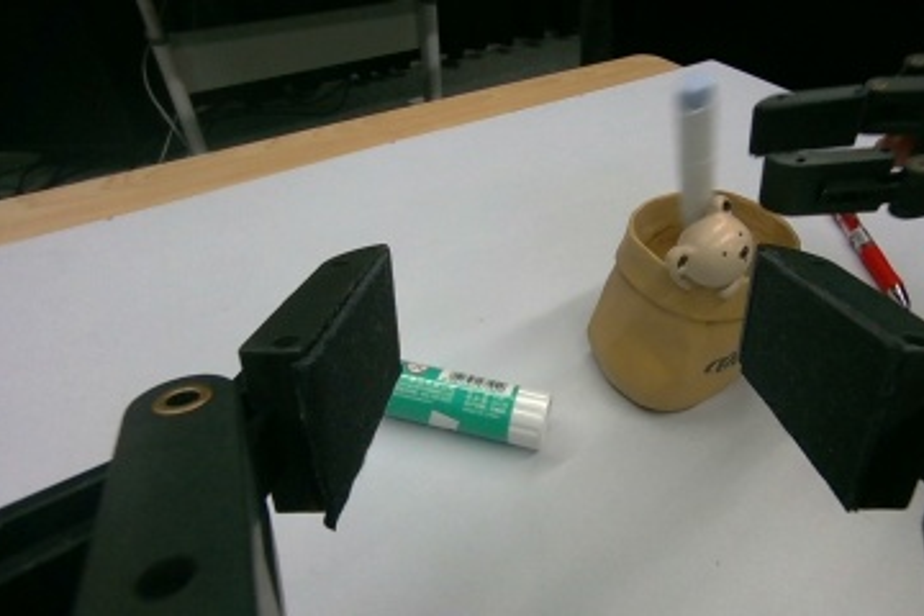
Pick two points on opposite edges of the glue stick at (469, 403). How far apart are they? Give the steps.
Real size ~ 2.5 cm
Edge pixels: (462, 433), (476, 375)
Apparent size = sqrt((476 - 462)**2 + (433 - 375)**2) = 60 px
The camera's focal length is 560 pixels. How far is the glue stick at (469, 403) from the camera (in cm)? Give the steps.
Distance from the camera = focal length * real size / apparent size = 560 * 2.5 / 60 = 23.3 cm
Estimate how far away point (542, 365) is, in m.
0.28
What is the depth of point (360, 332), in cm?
9.0
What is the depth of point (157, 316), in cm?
29.4
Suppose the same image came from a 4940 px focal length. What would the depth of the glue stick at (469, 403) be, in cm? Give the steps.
Distance from the camera = focal length * real size / apparent size = 4940 * 2.5 / 60 = 205.8 cm
